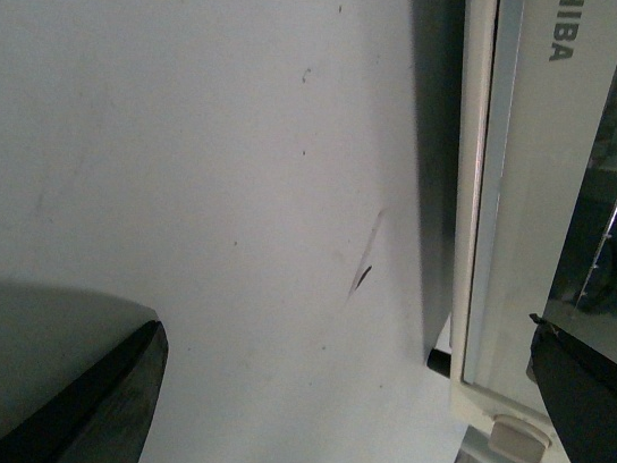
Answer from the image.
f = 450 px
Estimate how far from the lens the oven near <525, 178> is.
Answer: Approx. 6.6 inches.
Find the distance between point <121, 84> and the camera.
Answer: Approx. 3.0 inches.
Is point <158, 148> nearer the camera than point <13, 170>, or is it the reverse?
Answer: Point <13, 170>.
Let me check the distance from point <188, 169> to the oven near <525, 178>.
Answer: Approx. 5.1 inches.
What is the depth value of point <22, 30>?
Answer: Approx. 2.4 inches.
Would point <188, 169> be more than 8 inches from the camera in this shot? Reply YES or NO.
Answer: NO.
